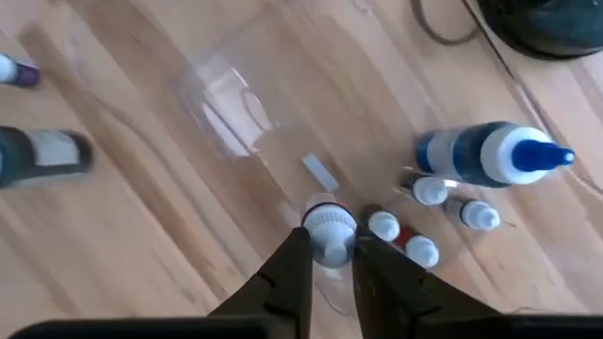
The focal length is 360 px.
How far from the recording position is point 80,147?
246 mm

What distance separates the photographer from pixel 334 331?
0.270m

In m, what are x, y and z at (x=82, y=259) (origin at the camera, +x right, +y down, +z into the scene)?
(-0.161, 0.066, 0.258)

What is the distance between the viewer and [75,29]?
0.809 ft

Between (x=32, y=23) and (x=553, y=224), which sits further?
(x=553, y=224)

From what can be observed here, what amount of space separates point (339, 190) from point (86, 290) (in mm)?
203

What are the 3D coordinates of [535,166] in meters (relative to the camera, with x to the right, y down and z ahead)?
(0.104, -0.001, 0.157)

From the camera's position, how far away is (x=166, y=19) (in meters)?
0.249

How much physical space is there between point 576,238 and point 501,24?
172mm

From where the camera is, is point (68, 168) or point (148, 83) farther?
point (148, 83)

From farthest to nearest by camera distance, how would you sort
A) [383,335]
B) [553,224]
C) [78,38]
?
[553,224] > [78,38] > [383,335]

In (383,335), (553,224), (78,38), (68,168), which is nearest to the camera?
(383,335)

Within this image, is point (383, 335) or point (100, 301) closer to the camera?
point (383, 335)

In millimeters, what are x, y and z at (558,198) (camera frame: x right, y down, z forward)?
(196, 22, 269)

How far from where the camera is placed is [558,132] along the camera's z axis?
0.266 meters

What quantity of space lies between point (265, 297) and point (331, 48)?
22.3 centimetres

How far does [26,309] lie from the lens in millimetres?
258

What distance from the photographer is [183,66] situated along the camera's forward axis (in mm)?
252

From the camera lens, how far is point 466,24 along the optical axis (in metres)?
0.258

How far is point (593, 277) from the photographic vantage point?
274 millimetres

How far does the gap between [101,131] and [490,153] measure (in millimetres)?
249

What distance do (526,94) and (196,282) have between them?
11.12 inches

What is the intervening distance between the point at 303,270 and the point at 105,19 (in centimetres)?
25.3
